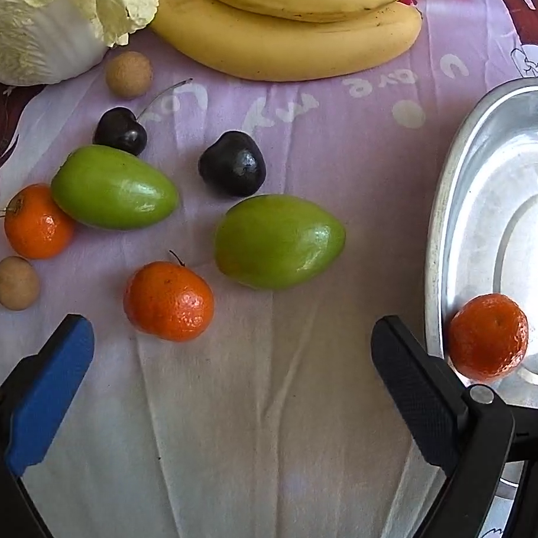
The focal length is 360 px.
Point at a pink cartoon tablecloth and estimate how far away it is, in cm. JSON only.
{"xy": [262, 433], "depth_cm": 14.8}
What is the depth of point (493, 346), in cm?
12.0
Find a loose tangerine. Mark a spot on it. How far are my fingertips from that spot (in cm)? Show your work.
Where the fingertips would meet: pixel (229, 313), depth ≈ 13.1 cm
Loose tangerine: pixel (169, 300), depth ≈ 14.7 cm
Forward = object depth − fingertip depth = 14.7 − 13.1 = 1.6 cm
Right of the fingertips ≈ -2.5 cm
Down from the fingertips ≈ -0.1 cm
Distance = √(forward² + right² + down²) = √(1.6² + (-2.5)² + (-0.1)²) = 3.0 cm
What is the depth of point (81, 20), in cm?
14.8
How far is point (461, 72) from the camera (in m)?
0.189
